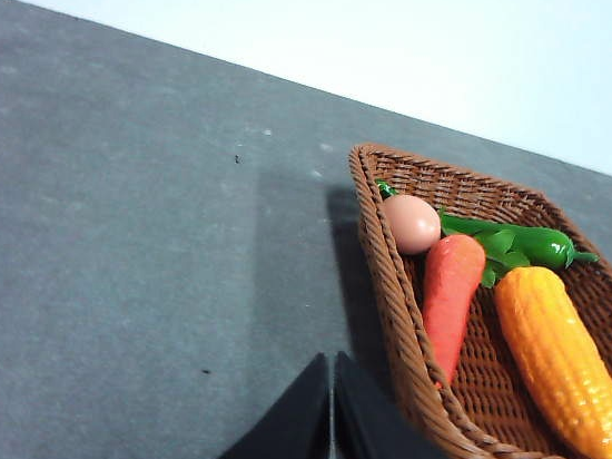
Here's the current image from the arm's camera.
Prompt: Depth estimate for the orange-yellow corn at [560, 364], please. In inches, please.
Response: 11 inches

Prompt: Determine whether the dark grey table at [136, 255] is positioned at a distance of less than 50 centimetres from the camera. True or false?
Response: true

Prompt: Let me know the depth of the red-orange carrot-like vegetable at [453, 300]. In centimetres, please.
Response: 30 centimetres

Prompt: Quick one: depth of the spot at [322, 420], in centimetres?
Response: 10 centimetres

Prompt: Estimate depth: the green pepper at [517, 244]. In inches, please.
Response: 15 inches

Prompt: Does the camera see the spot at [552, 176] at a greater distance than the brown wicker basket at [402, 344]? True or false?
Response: true

